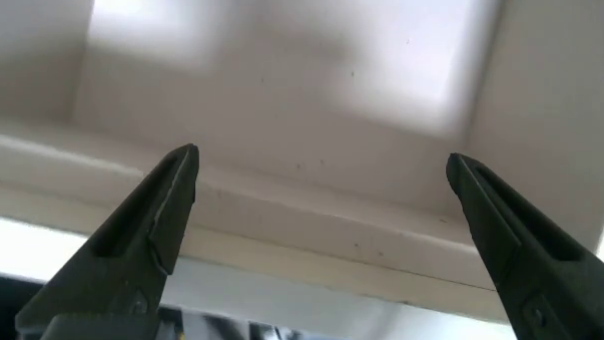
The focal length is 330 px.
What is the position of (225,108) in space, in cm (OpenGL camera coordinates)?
(-6.2, 5.0, -26.7)

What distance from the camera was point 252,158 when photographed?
270mm

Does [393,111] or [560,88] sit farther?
[393,111]

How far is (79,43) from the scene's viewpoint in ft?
0.80

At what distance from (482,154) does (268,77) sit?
0.606 feet

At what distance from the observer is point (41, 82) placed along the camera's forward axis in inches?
8.55

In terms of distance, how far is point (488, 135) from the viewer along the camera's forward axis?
0.855 ft

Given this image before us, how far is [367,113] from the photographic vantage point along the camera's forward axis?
28.0 cm

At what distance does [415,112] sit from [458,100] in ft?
0.14

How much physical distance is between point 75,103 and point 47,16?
66mm

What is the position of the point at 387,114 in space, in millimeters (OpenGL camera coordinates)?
(74, 48, -282)

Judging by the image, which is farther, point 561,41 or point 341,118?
point 341,118

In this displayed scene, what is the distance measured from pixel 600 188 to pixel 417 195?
0.13 m

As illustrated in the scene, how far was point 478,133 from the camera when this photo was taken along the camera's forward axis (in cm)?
27.5

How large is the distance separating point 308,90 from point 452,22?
140mm

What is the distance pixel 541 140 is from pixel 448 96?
9.6 centimetres

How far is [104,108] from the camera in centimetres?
25.6

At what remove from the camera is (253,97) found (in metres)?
0.27

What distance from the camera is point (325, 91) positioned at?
0.28m

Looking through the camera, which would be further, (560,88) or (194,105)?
(194,105)

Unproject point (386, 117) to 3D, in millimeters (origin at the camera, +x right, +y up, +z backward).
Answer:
(73, 45, -282)
